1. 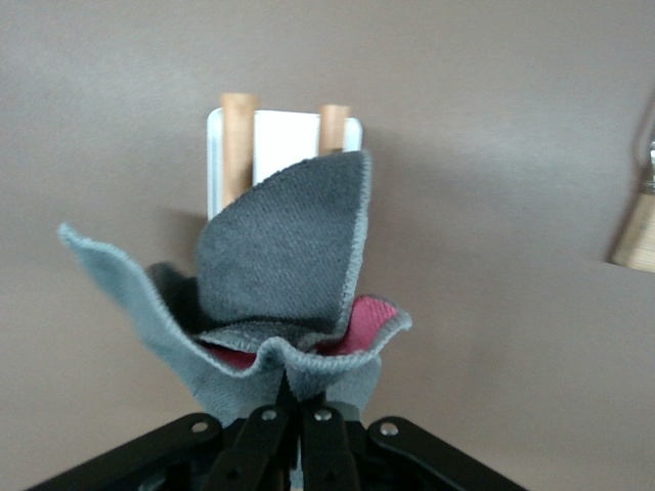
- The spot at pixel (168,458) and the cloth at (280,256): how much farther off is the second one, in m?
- About 0.057m.
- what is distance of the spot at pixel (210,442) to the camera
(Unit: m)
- 0.106m, roughly.
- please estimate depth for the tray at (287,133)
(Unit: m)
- It's about 0.276m away.
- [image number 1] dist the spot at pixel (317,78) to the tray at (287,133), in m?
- Approximately 0.045m.
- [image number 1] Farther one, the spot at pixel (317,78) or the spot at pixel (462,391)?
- That's the spot at pixel (462,391).
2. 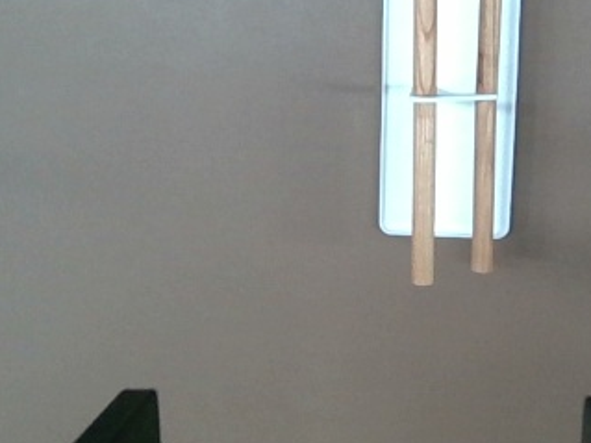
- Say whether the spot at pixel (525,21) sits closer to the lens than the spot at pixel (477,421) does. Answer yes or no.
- yes
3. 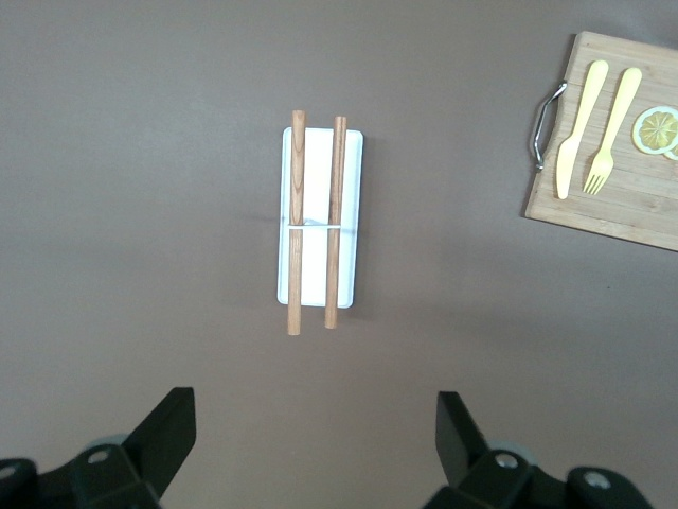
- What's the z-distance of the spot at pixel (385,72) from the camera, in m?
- It's 0.536m away.
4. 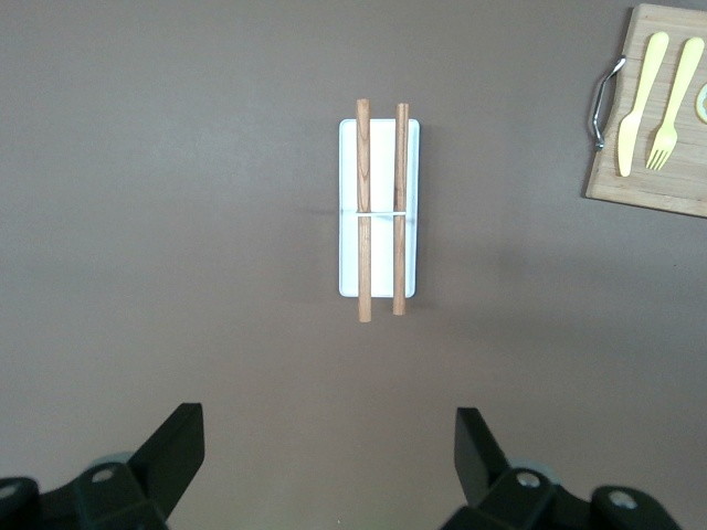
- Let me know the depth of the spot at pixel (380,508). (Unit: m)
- That's 0.666m.
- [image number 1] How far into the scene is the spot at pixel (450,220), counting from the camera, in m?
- About 0.316m from the camera.
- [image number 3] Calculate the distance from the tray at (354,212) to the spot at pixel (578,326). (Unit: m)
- approx 0.360m
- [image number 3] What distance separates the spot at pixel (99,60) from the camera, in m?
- About 0.539m.
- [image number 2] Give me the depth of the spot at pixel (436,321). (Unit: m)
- It's 0.603m away.
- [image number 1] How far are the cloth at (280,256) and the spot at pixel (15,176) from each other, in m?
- Best guess: 0.245m.
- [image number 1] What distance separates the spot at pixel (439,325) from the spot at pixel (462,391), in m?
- That's roughly 0.072m.
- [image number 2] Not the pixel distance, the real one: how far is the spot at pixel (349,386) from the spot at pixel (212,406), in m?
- Approximately 0.123m.
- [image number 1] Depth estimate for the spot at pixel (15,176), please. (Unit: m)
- Depth: 0.279m.
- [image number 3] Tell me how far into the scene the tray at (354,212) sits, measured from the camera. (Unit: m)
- Looks like 0.554m.
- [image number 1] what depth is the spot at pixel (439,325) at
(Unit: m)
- 0.341m, roughly.
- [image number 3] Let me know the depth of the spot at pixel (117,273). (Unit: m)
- 0.583m.
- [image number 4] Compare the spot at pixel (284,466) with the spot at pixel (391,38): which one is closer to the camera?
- The spot at pixel (391,38) is closer.
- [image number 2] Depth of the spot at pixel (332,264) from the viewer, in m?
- 0.610m or so.
